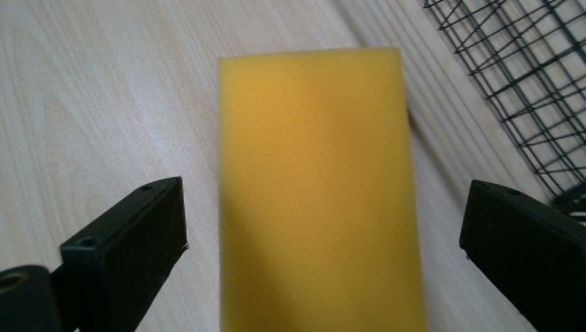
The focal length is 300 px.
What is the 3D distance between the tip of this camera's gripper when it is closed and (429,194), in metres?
0.058

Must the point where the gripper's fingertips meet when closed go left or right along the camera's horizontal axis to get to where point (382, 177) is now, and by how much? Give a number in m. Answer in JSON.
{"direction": "right", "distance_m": 0.022}

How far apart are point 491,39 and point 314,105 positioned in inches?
4.06

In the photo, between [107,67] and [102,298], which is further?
[107,67]

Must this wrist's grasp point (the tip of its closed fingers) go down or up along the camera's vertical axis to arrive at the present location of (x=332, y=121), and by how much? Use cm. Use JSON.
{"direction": "up", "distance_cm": 2.2}

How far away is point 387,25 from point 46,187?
0.179 metres

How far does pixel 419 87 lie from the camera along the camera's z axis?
0.465ft

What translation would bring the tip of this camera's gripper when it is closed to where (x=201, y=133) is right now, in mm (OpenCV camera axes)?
(-52, -22, 28)

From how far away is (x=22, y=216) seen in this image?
137 mm

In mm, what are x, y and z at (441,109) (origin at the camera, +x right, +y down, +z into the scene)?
(70, -26, 140)

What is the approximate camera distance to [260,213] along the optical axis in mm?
103

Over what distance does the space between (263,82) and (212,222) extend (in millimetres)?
66

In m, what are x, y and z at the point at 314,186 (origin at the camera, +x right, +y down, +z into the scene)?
(0.008, 0.007, 0.104)

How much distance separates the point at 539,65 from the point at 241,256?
15.9cm

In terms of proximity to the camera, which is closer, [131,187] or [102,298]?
[102,298]

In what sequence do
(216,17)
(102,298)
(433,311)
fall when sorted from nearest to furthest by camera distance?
1. (102,298)
2. (433,311)
3. (216,17)

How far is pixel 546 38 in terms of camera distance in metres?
0.142

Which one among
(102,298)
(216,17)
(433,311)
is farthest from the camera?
(216,17)

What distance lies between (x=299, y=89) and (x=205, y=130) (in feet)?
0.181

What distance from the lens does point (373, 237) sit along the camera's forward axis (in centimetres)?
10.2

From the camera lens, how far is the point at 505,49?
142mm

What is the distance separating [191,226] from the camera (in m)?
0.135

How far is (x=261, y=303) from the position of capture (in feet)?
0.326

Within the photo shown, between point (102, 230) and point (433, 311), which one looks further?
point (433, 311)

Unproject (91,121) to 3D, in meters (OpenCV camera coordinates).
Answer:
(-0.096, -0.021, 0.143)

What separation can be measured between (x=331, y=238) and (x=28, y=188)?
0.141 meters

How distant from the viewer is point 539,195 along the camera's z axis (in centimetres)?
13.4
